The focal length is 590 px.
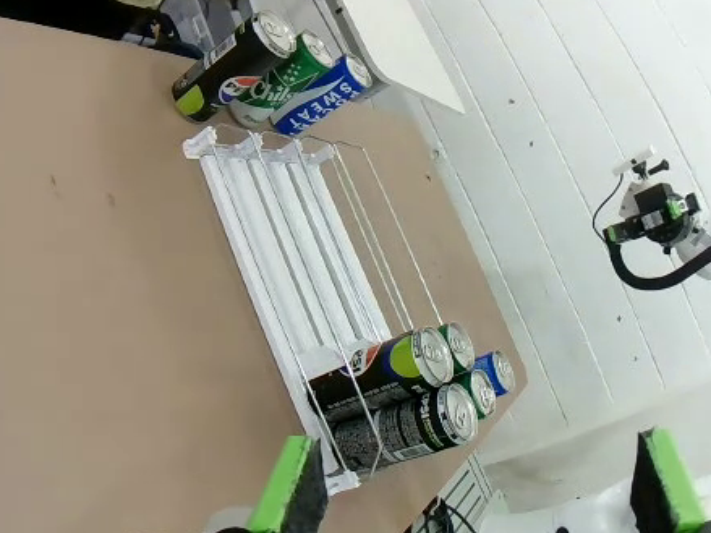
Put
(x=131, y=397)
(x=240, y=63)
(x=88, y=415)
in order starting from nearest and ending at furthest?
(x=88, y=415)
(x=131, y=397)
(x=240, y=63)

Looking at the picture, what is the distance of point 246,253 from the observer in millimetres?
577

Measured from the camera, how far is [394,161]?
3.312 ft

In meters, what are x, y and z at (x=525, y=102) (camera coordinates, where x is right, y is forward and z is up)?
(0.582, 1.915, 0.565)

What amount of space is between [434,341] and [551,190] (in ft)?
5.04

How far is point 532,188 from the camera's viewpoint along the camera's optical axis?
1.93m

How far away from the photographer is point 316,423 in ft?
1.82

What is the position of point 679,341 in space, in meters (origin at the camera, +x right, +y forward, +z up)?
(1.048, 1.699, -0.246)

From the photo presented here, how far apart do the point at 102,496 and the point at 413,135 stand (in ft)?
3.10

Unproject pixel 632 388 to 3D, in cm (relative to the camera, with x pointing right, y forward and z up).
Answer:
(92.6, 179.6, -41.2)

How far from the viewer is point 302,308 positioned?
2.028 ft

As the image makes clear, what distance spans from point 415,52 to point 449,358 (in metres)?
1.21

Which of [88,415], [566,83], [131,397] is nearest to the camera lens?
[88,415]

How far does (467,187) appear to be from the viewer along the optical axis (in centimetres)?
205.4

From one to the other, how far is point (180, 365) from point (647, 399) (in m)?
1.75

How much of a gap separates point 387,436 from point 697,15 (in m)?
1.81

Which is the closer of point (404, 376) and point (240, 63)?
point (404, 376)

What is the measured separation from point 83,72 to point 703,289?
1.81 m

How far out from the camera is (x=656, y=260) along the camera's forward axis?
1.72m

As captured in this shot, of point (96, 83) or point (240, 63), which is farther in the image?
point (240, 63)

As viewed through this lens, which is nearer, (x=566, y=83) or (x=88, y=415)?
(x=88, y=415)

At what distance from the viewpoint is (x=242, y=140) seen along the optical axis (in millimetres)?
663

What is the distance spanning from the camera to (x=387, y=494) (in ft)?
2.01
